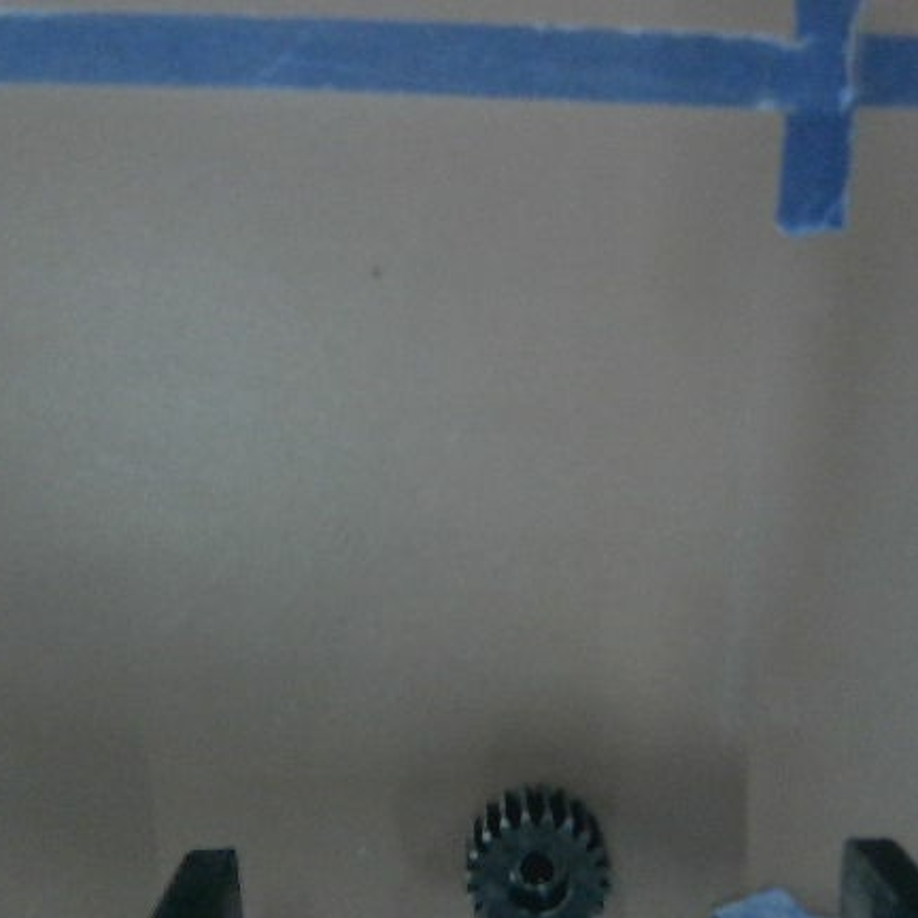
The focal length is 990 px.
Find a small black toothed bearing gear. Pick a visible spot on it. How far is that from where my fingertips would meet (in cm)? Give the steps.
Where the fingertips would meet: at (532, 867), depth: about 16.0 cm
Small black toothed bearing gear: at (538, 861), depth: about 15.1 cm
Forward = object depth - fingertip depth = 15.1 - 16.0 = -0.9 cm
Right of the fingertips: about 0.0 cm
Down from the fingertips: about -0.4 cm
Distance = sqrt(forward^2 + right^2 + down^2) = sqrt((-0.9)^2 + 0.0^2 + (-0.4)^2) = 1.0 cm
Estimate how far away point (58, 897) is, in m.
0.16
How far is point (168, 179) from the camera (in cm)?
14.4
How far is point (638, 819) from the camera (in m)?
0.15
